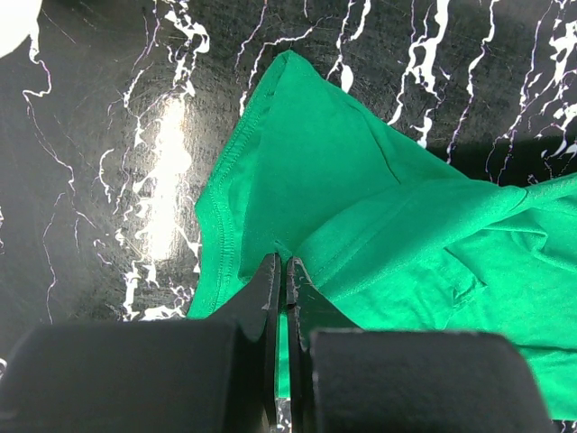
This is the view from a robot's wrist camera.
Input: How far would I have to move to get from the spot at (73, 142) to the green fabric at pixel (388, 225) in a straight line (millimeters)? No need to be exact. Leave out the unit.
Output: 237
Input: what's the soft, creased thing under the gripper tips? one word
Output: Cloth
Input: whether the spot at (14, 51) is farther from the viewer than the spot at (544, 370)
Output: yes
Input: Guess how far the green fabric at pixel (388, 225) is from the lens. Use millimeters. No need to be exact. Leave out the unit.
Output: 280
Input: Using depth, how far is the spot at (544, 370) from the spot at (523, 118) (millimeters)? No need to be exact. Leave out the unit.
Output: 294
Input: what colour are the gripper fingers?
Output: The gripper fingers are black.
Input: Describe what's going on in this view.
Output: A black two-finger gripper is over a piece of green cloth, with its tips together at the cloth. The cloth is folded and creased, lying on a shiny dark surface with white marble-like veins. Part of a white object shows in the top left corner.
